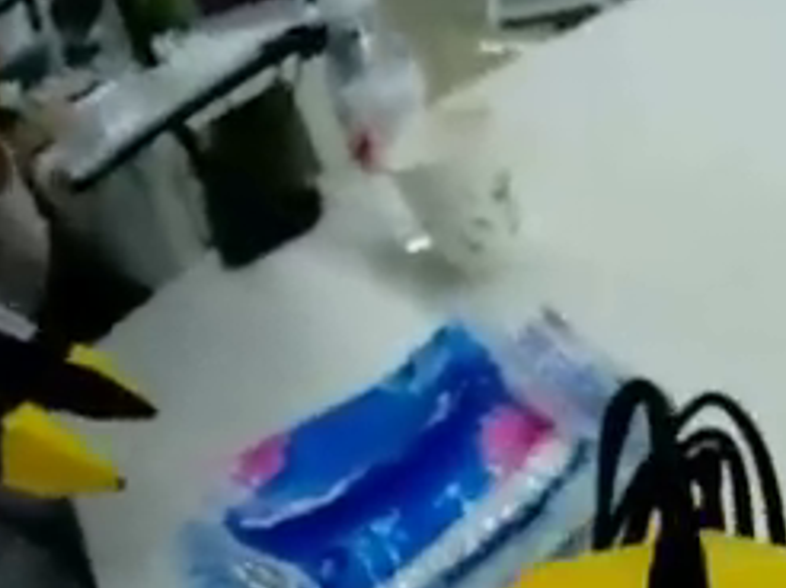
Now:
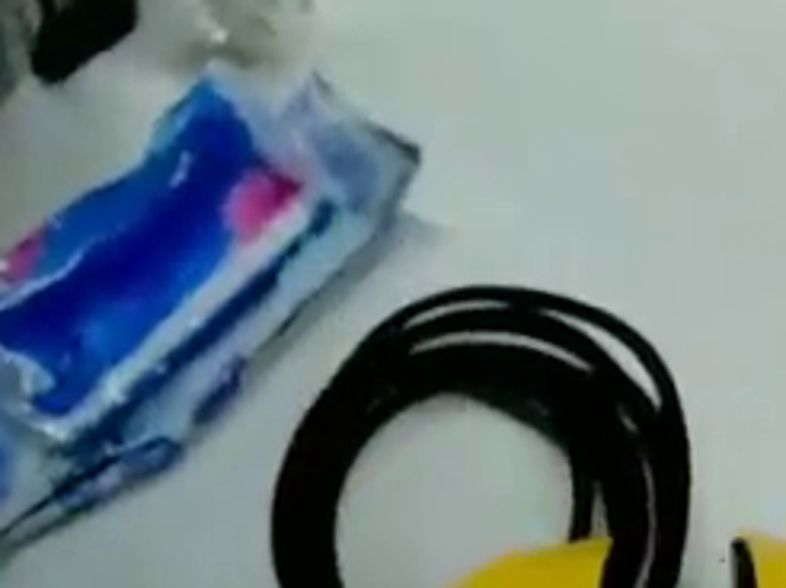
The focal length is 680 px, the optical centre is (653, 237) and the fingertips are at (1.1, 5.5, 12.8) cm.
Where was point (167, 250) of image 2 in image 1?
[425, 474]
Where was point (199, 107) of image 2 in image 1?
[454, 351]
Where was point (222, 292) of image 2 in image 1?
[491, 520]
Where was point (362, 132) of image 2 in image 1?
[611, 376]
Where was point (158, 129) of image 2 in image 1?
[408, 365]
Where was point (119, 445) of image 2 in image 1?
out of view
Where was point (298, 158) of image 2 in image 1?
[551, 399]
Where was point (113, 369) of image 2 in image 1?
[383, 581]
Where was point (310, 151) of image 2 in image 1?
[562, 392]
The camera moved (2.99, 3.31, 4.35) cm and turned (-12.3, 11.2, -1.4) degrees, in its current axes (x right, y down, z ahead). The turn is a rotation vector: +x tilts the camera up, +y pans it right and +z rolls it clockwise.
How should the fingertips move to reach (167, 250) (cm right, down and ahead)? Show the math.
Same point in image 1: (425, 474)
Lens distortion: too large to triangulate
Depth by eye ≈ 18.3 cm
Right of the camera ≈ -16.1 cm
Down from the camera ≈ 0.4 cm
From the fingertips = (right, down, depth) − fingertips = (-16.1, 0.4, 18.3) − (1.1, 5.5, 12.8) = (-17.2, -5.1, 5.5) cm
Between the fingers? no
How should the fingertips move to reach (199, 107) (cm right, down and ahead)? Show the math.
Same point in image 1: (454, 351)
Lens distortion: too large to triangulate
Depth by eye ≈ 19.0 cm
Right of the camera ≈ -15.4 cm
Down from the camera ≈ -4.4 cm
From the fingertips = (right, down, depth) − fingertips = (-15.4, -4.4, 19.0) − (1.1, 5.5, 12.8) = (-16.5, -9.9, 6.2) cm
Between the fingers? no
